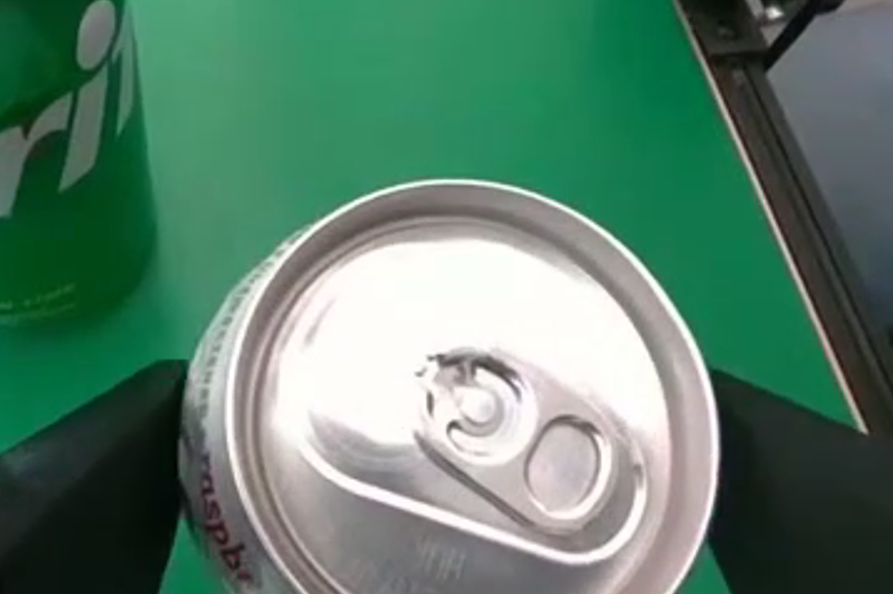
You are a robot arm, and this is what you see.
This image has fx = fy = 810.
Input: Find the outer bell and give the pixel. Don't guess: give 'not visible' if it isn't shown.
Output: not visible
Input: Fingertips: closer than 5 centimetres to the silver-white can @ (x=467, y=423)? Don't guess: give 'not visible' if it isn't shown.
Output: Yes
